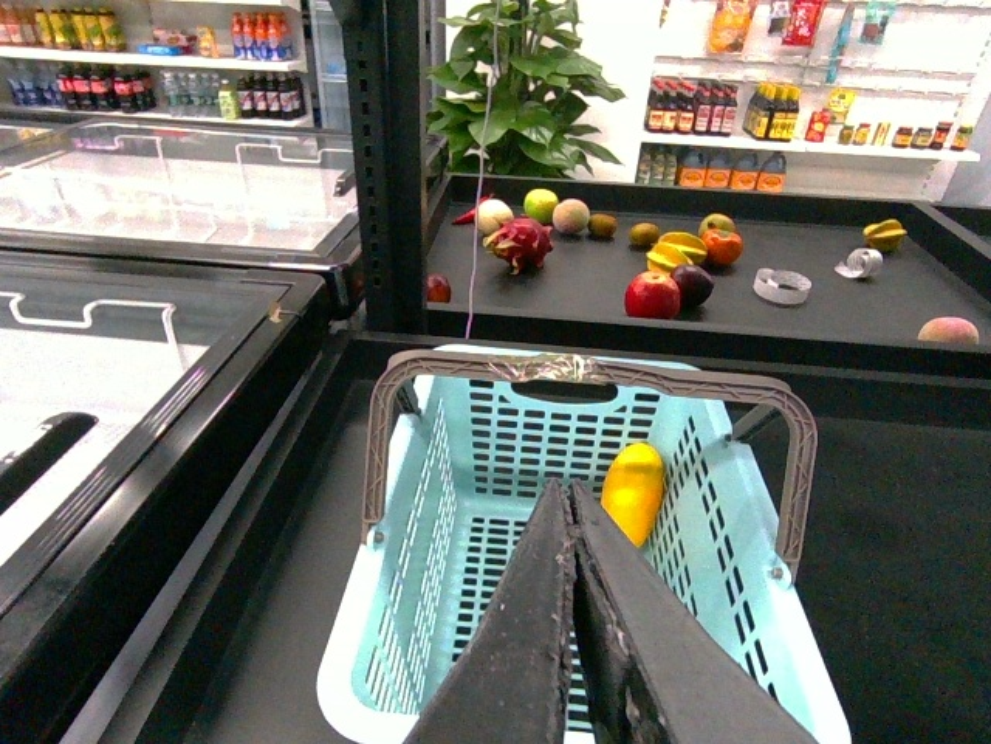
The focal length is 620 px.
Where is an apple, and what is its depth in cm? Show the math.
Pixel: (652, 293)
Edge pixels: (624, 295), (680, 295)
Size in the image = 680 - 624 = 56 px
Physical size ~ 9.6 cm
Distance from the camera = focal length * physical size / size in the image = 620 * 9.6 / 56 = 106.3 cm
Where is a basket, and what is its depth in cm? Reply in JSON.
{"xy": [466, 464], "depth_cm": 69.3}
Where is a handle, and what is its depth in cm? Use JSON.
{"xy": [562, 368], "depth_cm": 39.1}
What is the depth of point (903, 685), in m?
0.549
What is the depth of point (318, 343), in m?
0.850
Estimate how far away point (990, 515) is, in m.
0.729
